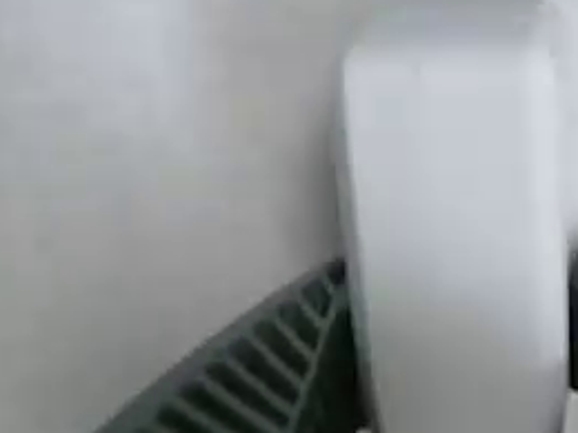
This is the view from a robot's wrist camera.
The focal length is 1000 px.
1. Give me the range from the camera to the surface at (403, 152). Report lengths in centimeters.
9.7
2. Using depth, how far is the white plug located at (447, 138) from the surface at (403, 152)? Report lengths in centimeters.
0.5
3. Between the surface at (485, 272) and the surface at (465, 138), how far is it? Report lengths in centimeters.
1.4
